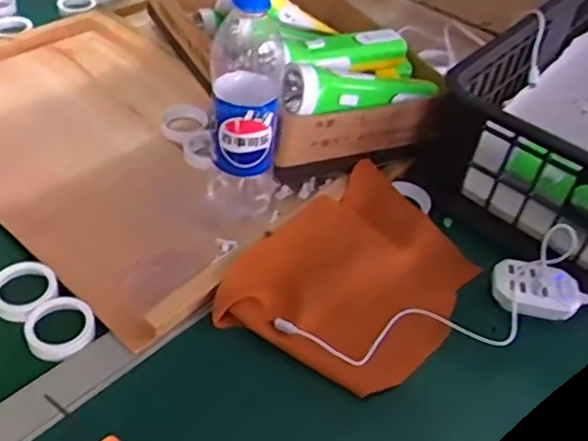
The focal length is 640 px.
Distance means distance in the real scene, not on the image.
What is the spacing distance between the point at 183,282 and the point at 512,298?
0.971ft

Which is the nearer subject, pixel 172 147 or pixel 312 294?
pixel 312 294

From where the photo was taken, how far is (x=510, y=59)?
721 mm

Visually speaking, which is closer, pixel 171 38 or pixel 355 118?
pixel 355 118

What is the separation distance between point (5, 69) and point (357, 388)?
1.972 ft

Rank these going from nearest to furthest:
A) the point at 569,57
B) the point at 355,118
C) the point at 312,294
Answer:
the point at 312,294, the point at 355,118, the point at 569,57

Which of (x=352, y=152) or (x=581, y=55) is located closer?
(x=352, y=152)

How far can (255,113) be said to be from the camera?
54.6 centimetres

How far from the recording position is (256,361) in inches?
21.38

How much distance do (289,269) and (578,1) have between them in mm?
557

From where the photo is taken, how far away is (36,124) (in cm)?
74.0

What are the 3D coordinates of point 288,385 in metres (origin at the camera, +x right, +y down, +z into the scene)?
(-0.005, 0.141, 0.546)

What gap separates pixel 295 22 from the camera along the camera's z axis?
2.524 ft

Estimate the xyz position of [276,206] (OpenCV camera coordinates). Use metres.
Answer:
(-0.018, -0.014, 0.659)

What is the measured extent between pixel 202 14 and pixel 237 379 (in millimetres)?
486

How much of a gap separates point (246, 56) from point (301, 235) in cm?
17.7

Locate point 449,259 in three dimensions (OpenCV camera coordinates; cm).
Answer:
(15.2, 3.8, 62.8)

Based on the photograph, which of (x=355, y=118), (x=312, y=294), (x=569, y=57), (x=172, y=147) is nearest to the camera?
(x=312, y=294)

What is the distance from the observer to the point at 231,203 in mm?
640

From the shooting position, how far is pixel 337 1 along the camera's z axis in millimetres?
897

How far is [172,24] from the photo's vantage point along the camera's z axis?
0.819 m

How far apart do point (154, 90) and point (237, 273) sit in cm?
33.1

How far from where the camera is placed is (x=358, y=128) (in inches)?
25.33
